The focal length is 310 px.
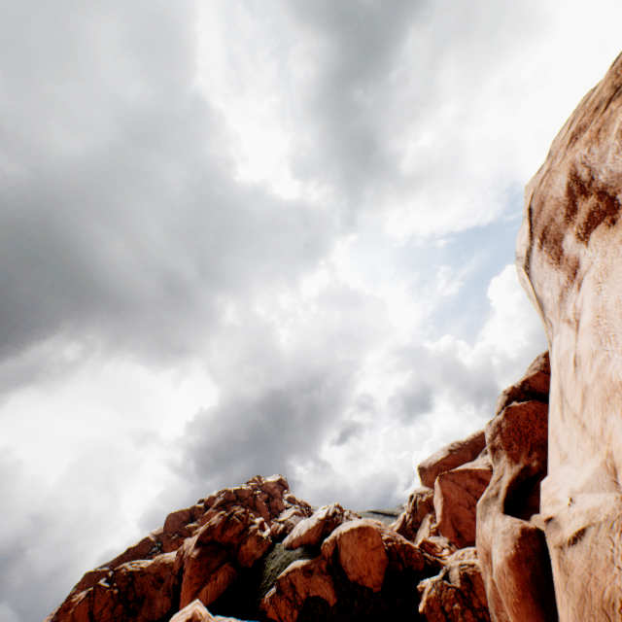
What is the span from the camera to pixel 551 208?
849cm

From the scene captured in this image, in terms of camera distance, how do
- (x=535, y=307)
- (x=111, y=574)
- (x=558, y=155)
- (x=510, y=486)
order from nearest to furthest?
(x=558, y=155) → (x=535, y=307) → (x=510, y=486) → (x=111, y=574)

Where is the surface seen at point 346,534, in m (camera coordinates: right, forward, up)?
(3.53, 30.94, -22.19)

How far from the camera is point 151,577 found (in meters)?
50.4

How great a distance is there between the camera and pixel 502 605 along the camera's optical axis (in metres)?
10.1

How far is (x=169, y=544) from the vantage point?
76750mm

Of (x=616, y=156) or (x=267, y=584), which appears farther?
(x=267, y=584)

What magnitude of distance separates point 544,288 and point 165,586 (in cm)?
6562

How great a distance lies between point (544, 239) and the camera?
329 inches

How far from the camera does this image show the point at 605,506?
474 centimetres

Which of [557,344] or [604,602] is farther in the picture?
[557,344]

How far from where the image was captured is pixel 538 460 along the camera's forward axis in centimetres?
1217

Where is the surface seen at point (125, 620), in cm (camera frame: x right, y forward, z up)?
(-2718, 4566, -4544)

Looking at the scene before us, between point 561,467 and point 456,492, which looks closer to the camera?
point 561,467

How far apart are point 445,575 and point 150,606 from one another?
160ft

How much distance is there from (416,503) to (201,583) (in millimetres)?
45430

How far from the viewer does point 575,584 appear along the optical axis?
460 centimetres

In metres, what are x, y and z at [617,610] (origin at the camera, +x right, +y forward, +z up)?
(3.83, 3.88, -3.74)

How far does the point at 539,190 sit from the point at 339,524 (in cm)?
3774

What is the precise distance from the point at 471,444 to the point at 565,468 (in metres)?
76.2

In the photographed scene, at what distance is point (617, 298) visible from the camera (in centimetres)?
528

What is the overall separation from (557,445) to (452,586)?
23111 mm

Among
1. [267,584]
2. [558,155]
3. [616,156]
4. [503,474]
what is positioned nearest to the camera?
[616,156]
